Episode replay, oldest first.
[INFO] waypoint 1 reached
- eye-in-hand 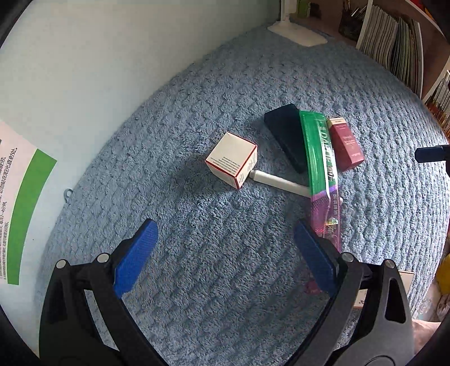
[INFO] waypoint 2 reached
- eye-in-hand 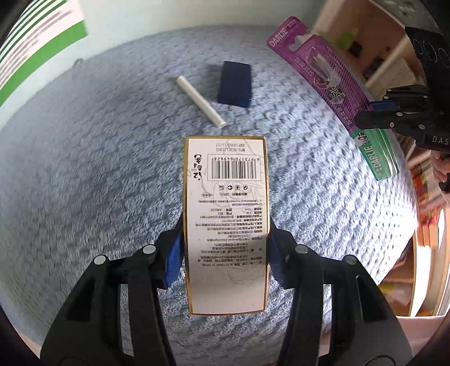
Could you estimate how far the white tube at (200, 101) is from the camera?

225mm

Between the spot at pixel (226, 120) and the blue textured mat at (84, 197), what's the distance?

216mm

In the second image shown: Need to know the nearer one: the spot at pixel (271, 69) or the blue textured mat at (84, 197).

The blue textured mat at (84, 197)

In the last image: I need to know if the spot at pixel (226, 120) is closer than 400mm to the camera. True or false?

True

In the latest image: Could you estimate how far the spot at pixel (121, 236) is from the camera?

163mm

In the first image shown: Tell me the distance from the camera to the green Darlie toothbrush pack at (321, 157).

176mm

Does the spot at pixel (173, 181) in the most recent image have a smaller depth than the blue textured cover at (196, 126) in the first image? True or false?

True

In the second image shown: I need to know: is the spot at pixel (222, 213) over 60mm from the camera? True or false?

True

